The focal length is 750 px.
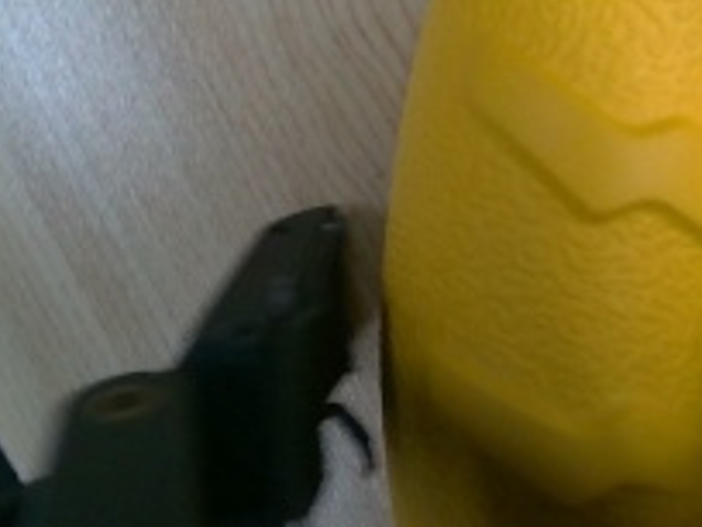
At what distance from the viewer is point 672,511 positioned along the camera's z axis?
61mm

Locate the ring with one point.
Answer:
[593,153]

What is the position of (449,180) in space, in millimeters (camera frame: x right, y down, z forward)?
(8, -7, 61)

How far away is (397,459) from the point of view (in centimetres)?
7.4

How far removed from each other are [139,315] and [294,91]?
0.133 ft

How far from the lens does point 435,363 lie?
65mm

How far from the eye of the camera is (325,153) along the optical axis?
0.107 m

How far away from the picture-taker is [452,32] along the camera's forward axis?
2.33 inches

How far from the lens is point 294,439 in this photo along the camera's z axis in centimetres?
7.2

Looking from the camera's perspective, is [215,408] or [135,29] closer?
[215,408]

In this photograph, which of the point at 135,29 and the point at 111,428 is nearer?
the point at 111,428

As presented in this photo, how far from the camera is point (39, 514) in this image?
57 millimetres

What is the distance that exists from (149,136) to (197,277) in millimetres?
21

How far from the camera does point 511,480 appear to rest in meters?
0.063

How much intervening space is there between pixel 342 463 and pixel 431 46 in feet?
0.233

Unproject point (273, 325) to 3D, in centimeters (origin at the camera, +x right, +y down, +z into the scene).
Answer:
(-0.7, 0.6, 7.0)
